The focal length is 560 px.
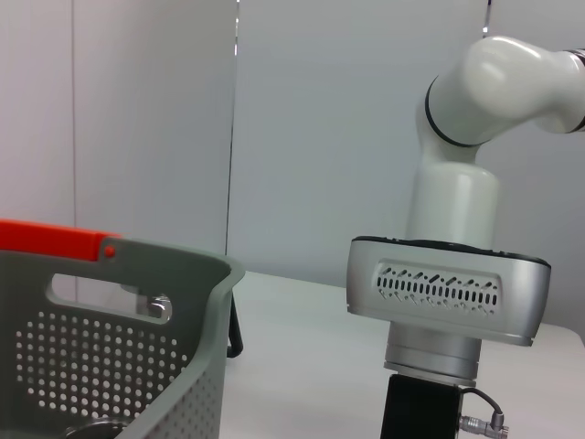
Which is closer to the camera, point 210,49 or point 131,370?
point 131,370

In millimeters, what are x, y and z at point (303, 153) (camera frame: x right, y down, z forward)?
(30, -117, 931)

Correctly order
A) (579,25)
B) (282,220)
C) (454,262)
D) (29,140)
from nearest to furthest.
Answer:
(454,262) → (29,140) → (579,25) → (282,220)

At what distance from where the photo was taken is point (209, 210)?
938 mm

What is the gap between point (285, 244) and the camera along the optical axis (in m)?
0.97

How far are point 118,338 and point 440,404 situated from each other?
24.9cm

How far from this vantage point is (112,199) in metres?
0.68

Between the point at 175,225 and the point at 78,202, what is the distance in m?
0.23

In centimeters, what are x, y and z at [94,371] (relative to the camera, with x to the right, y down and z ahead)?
(-15.5, 12.0, 45.4)

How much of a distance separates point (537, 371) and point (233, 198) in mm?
543

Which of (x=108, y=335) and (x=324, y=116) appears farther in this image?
(x=324, y=116)

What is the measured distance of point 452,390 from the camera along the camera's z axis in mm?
362

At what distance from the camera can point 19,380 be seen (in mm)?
468

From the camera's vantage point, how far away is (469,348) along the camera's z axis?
366 mm

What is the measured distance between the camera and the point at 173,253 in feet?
1.37

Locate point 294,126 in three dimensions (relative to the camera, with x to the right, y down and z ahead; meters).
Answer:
(0.014, -0.161, 0.925)

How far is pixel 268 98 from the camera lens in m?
0.93

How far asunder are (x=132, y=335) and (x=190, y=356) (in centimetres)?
5.2

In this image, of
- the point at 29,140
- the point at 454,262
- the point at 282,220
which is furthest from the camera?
the point at 282,220

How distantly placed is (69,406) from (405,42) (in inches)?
27.04

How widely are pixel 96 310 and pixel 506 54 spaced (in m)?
0.36

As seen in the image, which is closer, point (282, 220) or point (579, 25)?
point (579, 25)

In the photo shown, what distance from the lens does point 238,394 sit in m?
0.57
